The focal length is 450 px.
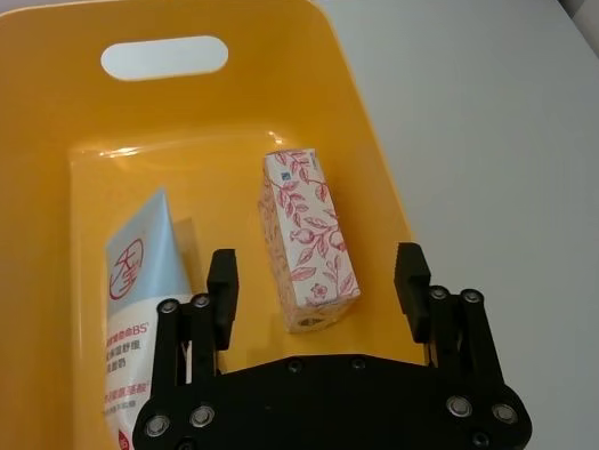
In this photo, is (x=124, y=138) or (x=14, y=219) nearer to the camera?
(x=14, y=219)

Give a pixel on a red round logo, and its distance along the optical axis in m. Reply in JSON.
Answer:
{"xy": [127, 270], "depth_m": 0.266}

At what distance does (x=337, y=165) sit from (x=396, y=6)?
0.262 metres

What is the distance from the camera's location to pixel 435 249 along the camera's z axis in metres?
0.338

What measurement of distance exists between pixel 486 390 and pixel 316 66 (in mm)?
236

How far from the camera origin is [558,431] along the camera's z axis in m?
0.288

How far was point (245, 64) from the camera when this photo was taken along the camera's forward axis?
317mm

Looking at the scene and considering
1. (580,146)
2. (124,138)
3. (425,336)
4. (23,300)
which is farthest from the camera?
(580,146)

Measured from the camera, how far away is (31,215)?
0.901ft

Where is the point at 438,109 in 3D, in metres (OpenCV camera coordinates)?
(0.126, -0.105, 0.401)

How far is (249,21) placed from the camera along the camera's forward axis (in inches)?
11.17

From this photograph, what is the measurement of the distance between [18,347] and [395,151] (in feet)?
0.968

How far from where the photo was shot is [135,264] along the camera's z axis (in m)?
0.262

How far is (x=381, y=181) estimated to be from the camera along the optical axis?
0.231 meters

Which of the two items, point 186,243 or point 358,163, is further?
point 186,243

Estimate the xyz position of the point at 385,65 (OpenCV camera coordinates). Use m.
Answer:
(0.081, -0.151, 0.418)

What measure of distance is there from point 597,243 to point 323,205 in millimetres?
239

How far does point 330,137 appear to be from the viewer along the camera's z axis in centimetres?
29.8
